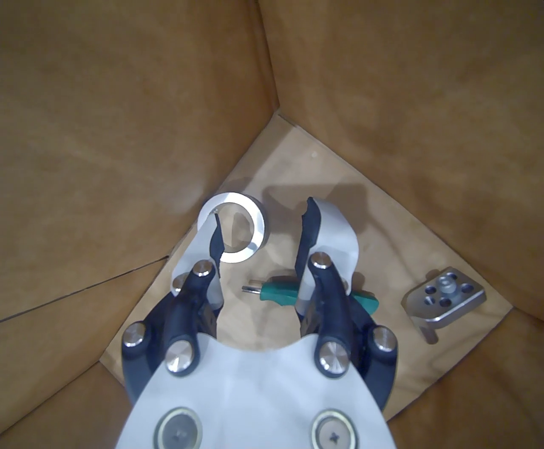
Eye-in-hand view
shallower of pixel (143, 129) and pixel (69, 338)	Pixel (143, 129).
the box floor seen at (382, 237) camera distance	14.1cm.
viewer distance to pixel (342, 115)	9.6cm.
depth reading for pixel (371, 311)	13.4cm.
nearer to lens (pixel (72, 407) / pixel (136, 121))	Pixel (136, 121).
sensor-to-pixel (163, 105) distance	6.9cm.
